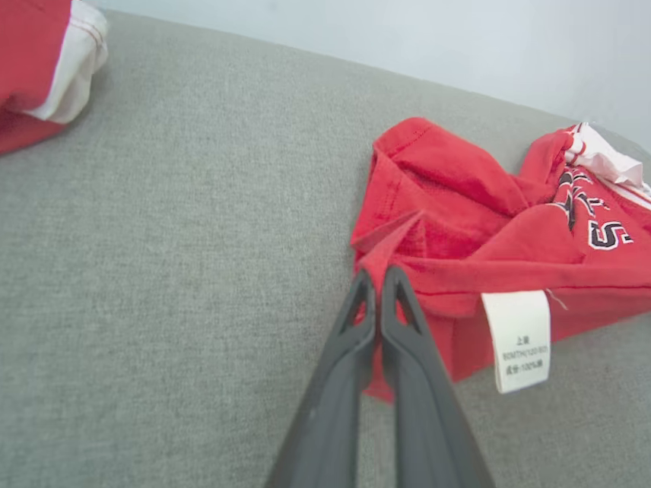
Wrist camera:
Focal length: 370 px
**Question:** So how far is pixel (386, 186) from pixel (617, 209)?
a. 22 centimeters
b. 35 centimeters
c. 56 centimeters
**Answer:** a

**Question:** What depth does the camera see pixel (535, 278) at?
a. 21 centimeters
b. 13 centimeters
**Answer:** b

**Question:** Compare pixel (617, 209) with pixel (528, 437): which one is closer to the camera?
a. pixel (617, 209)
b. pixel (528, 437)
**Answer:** b

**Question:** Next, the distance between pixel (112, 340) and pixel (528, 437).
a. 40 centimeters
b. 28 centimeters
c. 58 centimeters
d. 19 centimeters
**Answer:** d

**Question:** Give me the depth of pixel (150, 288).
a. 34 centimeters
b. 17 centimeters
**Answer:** b

